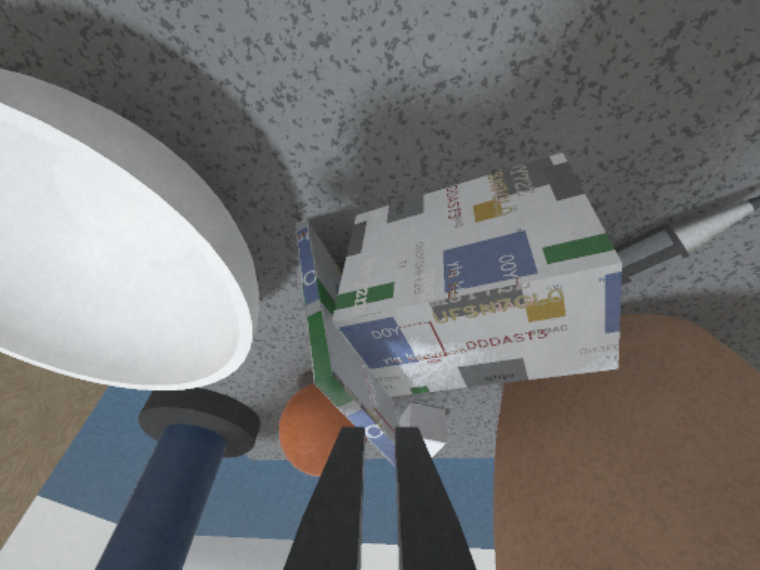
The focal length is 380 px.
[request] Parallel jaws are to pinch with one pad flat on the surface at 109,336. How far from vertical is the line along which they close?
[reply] approximately 63 degrees
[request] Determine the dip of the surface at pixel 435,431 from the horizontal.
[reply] approximately 90 degrees
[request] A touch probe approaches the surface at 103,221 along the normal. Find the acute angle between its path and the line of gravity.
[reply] approximately 0 degrees
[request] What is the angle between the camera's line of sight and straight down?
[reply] approximately 46 degrees
